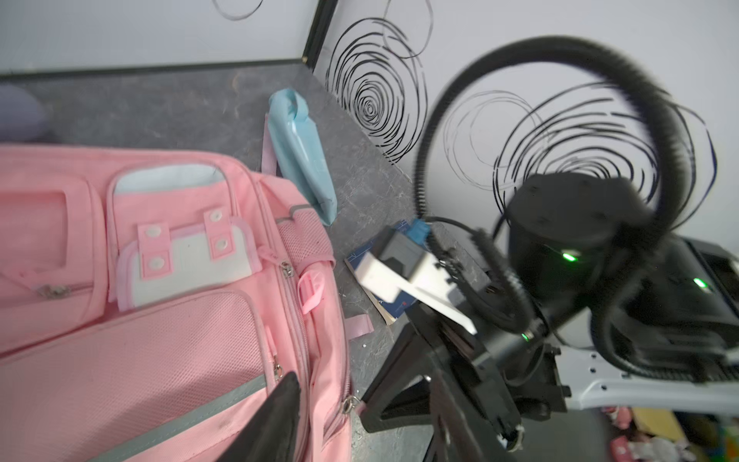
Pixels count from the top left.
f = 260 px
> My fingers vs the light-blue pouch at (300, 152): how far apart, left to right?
left 108 millimetres
